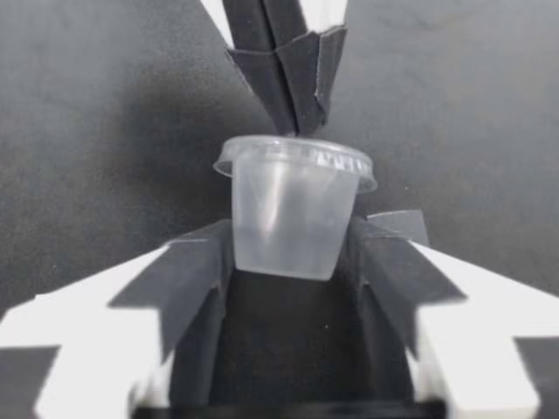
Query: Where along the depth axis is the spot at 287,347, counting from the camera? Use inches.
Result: 6.0
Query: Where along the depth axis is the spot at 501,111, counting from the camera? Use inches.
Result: 7.5
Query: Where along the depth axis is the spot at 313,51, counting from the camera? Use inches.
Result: 4.7
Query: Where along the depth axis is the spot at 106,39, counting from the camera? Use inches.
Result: 7.6
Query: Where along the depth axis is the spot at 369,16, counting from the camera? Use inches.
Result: 8.1
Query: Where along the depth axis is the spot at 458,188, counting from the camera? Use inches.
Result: 7.0
